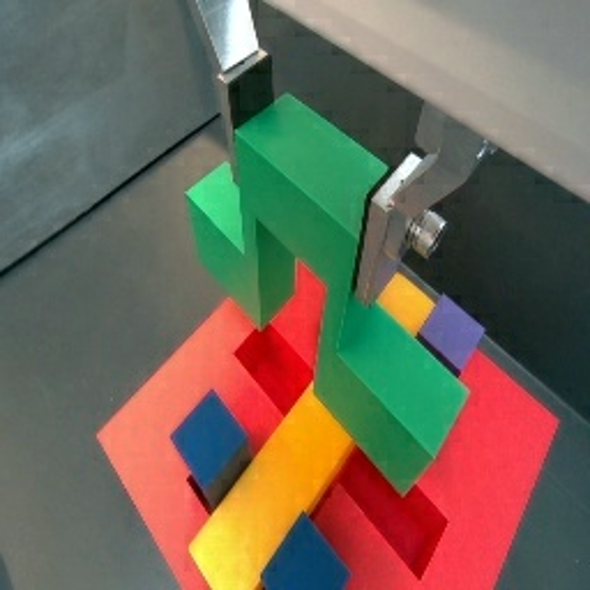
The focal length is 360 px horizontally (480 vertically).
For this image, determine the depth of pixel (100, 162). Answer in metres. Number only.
0.414
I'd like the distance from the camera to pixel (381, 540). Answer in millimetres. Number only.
218
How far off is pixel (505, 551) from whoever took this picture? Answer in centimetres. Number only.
21.6
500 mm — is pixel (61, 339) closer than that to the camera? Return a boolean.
true
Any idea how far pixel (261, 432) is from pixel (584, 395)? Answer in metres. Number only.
0.272
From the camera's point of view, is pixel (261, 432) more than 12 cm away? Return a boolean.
true
